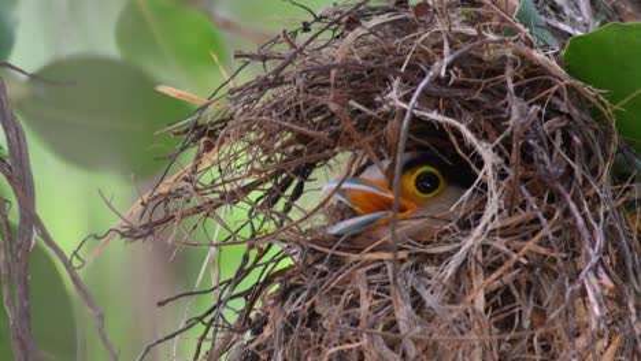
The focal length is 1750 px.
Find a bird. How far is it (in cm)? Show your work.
Pixel: (415, 194)
Opposite edges: (328, 227), (475, 177)
Span in the image = √((475 - 328)² + (227 - 177)²) = 155 px
Real span ≈ 3.5 cm
Depth = focal length × real span / span in the image = 1750 × 3.5 / 155 = 39.5 cm
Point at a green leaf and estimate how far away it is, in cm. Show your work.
Pixel: (102, 114)
Opposite edges: (30, 93), (174, 141)
Span in the image = √((174 - 30)² + (141 - 93)²) = 152 px
Real span ≈ 3.8 cm
Depth = focal length × real span / span in the image = 1750 × 3.8 / 152 = 43.8 cm
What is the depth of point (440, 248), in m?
0.355
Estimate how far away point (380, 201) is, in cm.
38.8
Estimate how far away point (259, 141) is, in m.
0.378
